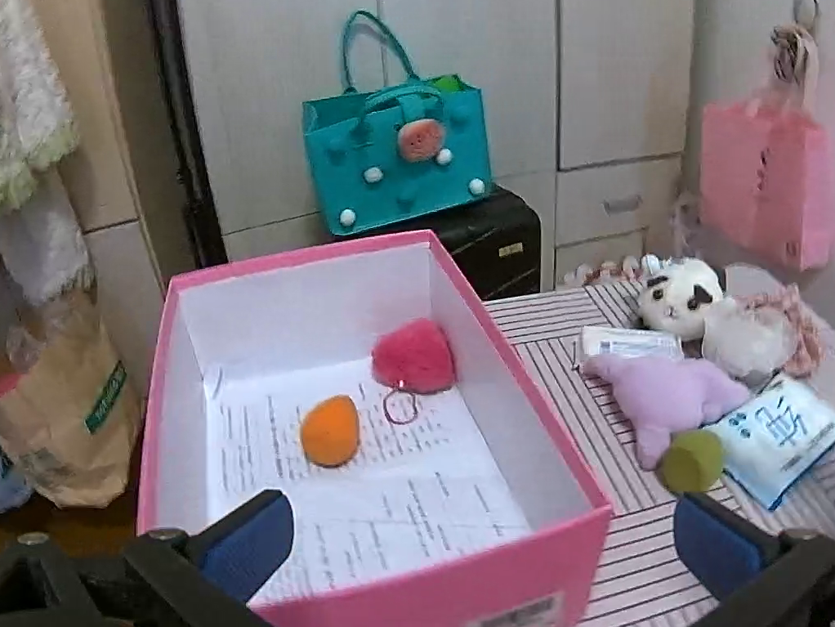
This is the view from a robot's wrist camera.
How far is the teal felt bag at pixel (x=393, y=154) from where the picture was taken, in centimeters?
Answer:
93.6
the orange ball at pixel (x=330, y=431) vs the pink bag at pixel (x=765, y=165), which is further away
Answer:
pink bag
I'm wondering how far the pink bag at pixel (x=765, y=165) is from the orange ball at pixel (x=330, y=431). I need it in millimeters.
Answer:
972
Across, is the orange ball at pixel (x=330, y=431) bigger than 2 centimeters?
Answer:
yep
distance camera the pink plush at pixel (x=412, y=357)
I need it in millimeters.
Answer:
462
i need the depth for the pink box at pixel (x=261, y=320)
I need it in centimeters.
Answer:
45.2
